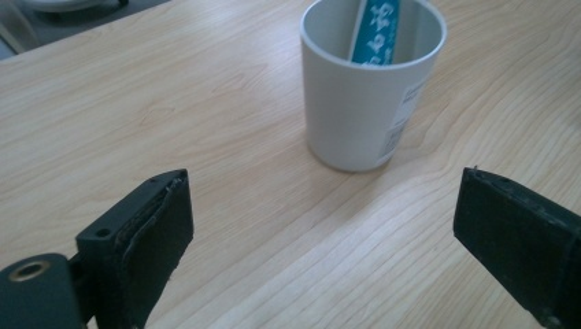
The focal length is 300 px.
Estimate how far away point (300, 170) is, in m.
0.224
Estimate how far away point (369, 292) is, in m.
0.173
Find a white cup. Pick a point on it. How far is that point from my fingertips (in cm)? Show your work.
Where the fingertips would meet: at (316, 184), depth ~ 11.4 cm
White cup: at (367, 88), depth ~ 14.7 cm
Ahead = object depth - fingertip depth = 14.7 - 11.4 = 3.3 cm
Right of the fingertips ~ 2.9 cm
Down from the fingertips ~ -4.5 cm
Distance = sqrt(ahead**2 + right**2 + down**2) = sqrt(3.3**2 + 2.9**2 + (-4.5)**2) = 6.3 cm
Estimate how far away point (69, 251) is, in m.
0.194
